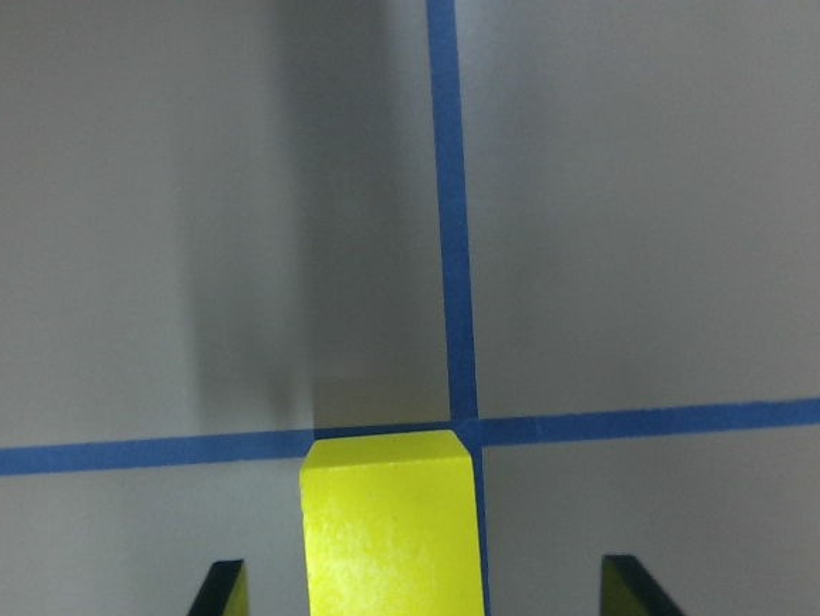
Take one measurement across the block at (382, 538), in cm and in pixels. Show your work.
True size ≈ 4.9 cm
Endpoints: (306, 544), (477, 531)
Size in the image = √((477 - 306)² + (544 - 531)²) = 171 px
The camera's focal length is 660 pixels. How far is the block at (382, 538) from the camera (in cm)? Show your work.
Depth = focal length · true size / size in the image = 660 · 4.9 / 171 = 18.9 cm
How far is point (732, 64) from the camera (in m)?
0.23
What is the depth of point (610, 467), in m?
0.23
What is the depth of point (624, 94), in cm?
22.9
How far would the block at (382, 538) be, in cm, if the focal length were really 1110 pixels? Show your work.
Depth = focal length · true size / size in the image = 1110 · 4.9 / 171 = 31.8 cm
